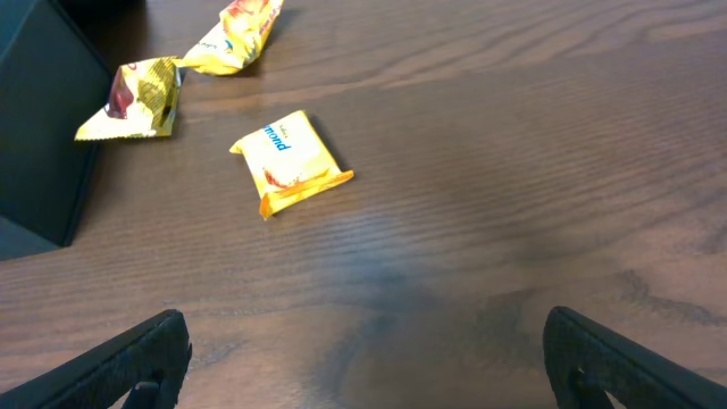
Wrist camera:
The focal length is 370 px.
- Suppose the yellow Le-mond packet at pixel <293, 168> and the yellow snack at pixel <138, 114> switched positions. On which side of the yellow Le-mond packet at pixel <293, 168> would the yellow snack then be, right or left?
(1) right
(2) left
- (1) right
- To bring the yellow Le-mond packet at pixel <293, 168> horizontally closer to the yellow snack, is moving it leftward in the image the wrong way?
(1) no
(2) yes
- (1) no
